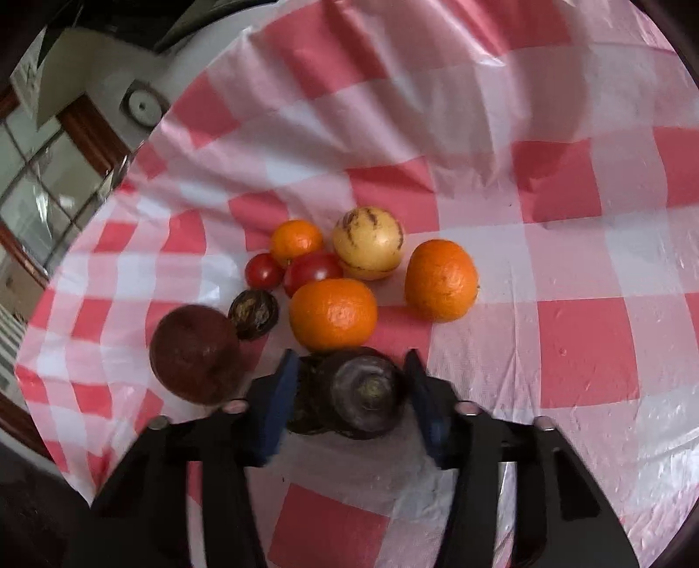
**Looking at this photo, what's the depth of the dark fruit at column 365, row 395?**
approx. 4.0in

**Next, the distance between the point at column 317, row 247 and the dark fruit at column 365, row 395.**
approx. 4.4in

**Depth to the point at column 197, row 361, please.**
approx. 5.2in

**Compute the depth of the point at column 142, row 280 in camera coordinates.**
approx. 8.8in

**Quick one: the point at column 317, row 247 nearer the lens than the point at column 243, row 404? (yes/no)**
no

**From the camera's viewpoint, is the point at column 367, row 431 closer in than the point at column 195, row 341? (yes/no)**
yes

**Find the distance between the point at column 295, row 249 and the camera.**
approx. 7.1in

